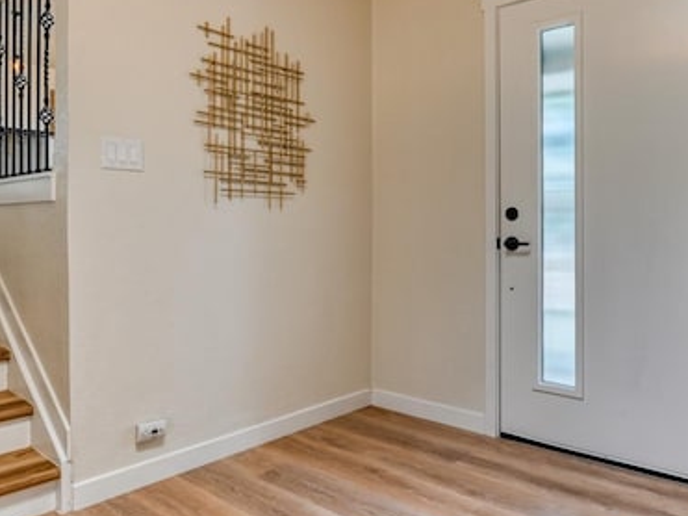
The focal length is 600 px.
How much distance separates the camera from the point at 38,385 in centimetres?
226

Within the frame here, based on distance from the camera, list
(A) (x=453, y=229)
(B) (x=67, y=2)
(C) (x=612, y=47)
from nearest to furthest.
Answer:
(B) (x=67, y=2)
(C) (x=612, y=47)
(A) (x=453, y=229)

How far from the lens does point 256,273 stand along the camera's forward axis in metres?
2.87

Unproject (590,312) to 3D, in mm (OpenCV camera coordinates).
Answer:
(1075, 233, 2746)

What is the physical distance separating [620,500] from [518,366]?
724 millimetres

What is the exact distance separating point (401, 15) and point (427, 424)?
2.24 m

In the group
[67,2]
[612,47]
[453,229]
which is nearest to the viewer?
[67,2]

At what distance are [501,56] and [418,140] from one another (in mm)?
606

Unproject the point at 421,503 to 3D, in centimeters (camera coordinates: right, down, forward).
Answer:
(28, 91, 231)

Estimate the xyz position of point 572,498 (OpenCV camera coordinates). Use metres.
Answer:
(0.85, 0.90, 2.40)

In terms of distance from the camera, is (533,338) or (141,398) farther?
(533,338)

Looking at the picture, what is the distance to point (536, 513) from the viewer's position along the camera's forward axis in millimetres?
2271

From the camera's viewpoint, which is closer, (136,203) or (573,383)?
(136,203)

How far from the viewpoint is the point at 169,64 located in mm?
2414

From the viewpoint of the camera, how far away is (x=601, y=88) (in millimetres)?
2650

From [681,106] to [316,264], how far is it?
1.78 meters

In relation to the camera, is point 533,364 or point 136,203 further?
point 533,364

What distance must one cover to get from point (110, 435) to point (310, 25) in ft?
7.22

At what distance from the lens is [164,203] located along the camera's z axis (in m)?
2.44

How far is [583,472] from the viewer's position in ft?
8.73

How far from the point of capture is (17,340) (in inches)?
94.2

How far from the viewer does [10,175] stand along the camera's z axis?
2.61 meters

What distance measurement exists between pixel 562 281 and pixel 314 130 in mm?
1425
